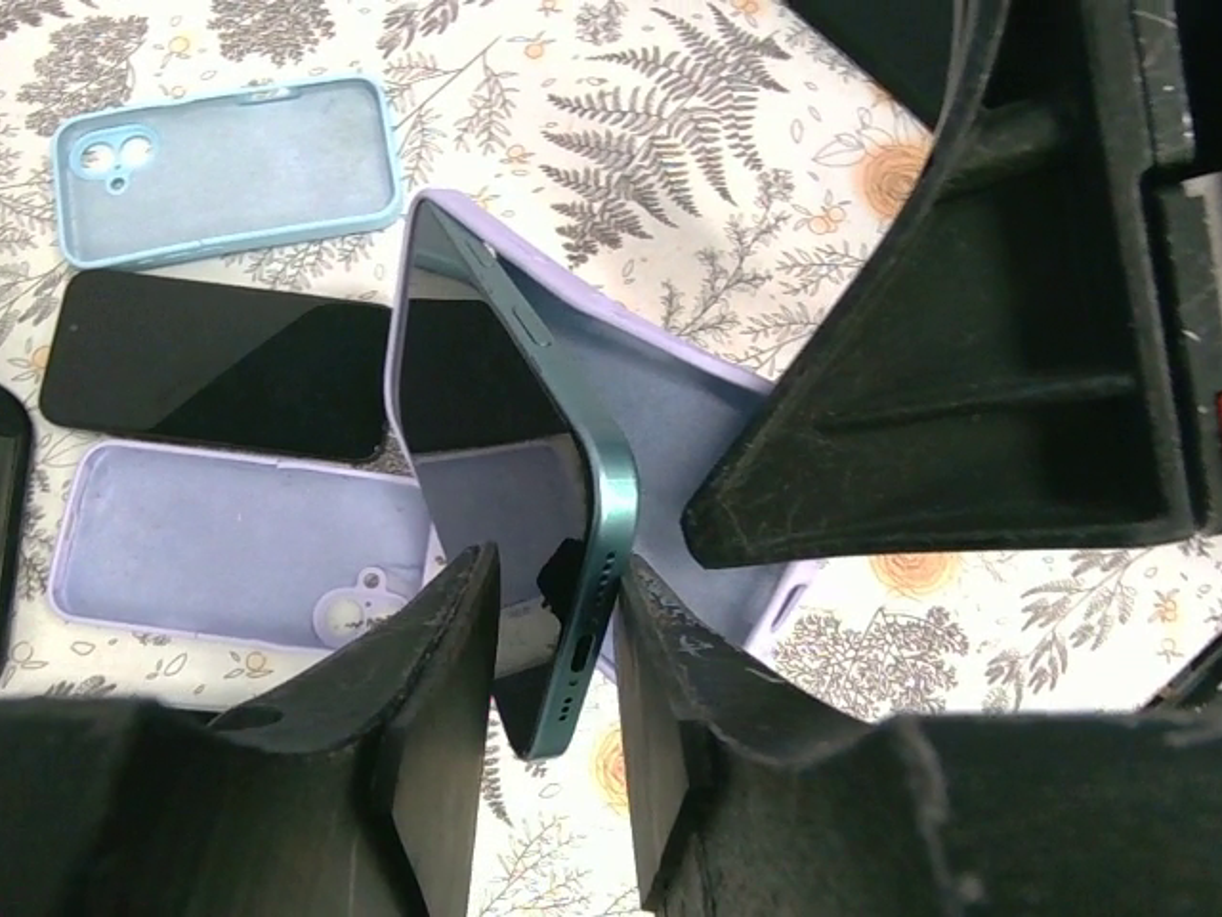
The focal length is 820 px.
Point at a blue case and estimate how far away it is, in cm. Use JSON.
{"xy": [231, 163], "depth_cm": 37.4}
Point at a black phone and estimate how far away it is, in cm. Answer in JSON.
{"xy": [212, 363], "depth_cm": 34.8}
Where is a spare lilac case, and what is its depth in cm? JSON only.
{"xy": [220, 545], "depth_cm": 33.6}
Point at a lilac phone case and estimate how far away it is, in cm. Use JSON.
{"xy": [709, 411], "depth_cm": 15.8}
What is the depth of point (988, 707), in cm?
34.7
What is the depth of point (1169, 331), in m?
0.112
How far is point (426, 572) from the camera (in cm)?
33.6
